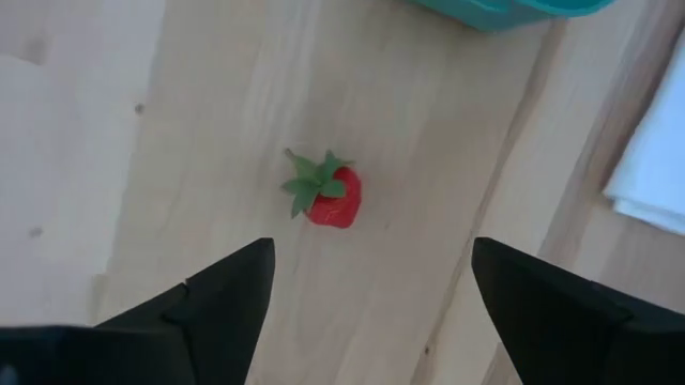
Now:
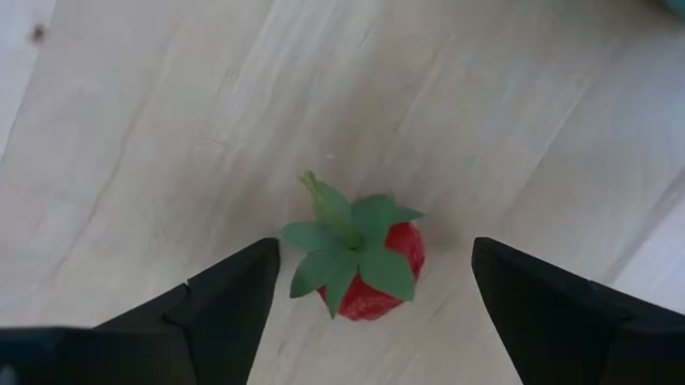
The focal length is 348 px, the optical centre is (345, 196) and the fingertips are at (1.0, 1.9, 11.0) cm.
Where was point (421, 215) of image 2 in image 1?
[352, 161]
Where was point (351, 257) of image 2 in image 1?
[316, 189]
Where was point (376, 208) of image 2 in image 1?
[329, 162]
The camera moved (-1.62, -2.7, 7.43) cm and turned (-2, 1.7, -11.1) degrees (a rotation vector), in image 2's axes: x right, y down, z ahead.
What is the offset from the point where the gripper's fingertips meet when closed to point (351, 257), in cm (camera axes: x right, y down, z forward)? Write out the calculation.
In image 1: (316, 189)
Lens distortion: small
Corrected for the turn = (316, 189) rotated by (2, -1.7, 11.1) degrees = (309, 170)
Disparity in y = 170 − 257 = -87 px
Pixels from centre = 170 − 196 = -26 px
Depth = (focal length × move down − pixels from centre × move ahead) / disparity = (348 × (-2.7) − (-26) × 7.43) / (-87) = (-939.6 − (-193.18)) / (-87) = -746.42 / (-87) = 8.6 cm
Right of the camera = (x − centre x) × depth / focal length = (351 − 345) × 8.6 / 348 = 0.1 cm
Down from the camera = (y − centre y) × depth / focal length = (257 − 196) × 8.6 / 348 = 1.5 cm
From the fingertips = (right, down, depth) − fingertips = (0.1, 1.5, 8.6) − (1.0, 1.9, 11.0) = (-0.9, -0.4, -2.4) cm
Between the fingers? maybe
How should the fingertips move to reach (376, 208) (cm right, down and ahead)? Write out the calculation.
In image 1: (329, 162)
Lens distortion: small
Corrected for the turn = (329, 162) rotated by (2, -1.7, 11.1) degrees = (327, 146)
Disparity in y = 146 − 208 = -62 px
Pixels from centre = 146 − 196 = -50 px
Depth = (focal length × move down − pixels from centre × move ahead) / disparity = (348 × (-2.7) − (-50) × 7.43) / (-62) = (-939.6 − (-371.5)) / (-62) = -568.1 / (-62) = 9.2 cm
Right of the camera = (x − centre x) × depth / focal length = (376 − 345) × 9.2 / 348 = 0.8 cm
Down from the camera = (y − centre y) × depth / focal length = (208 − 196) × 9.2 / 348 = 0.3 cm
From the fingertips = (right, down, depth) − fingertips = (0.8, 0.3, 9.2) − (1.0, 1.9, 11.0) = (-0.2, -1.6, -1.8) cm
Between the fingers? no
